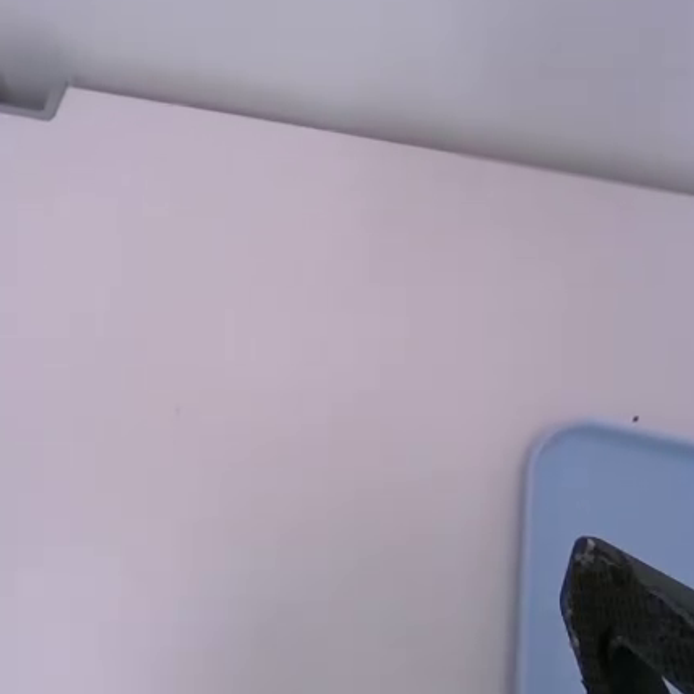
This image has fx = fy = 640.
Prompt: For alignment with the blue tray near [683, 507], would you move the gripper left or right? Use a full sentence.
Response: With respect to the fingers, the blue tray is located on the right.

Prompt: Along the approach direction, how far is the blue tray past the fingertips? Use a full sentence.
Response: In the gripper's forward direction, the gap from the tips to the blue tray measures 7.4 inches.

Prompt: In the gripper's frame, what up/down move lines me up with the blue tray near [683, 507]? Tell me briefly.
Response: It's 5.7 inches down in the gripper's frame.

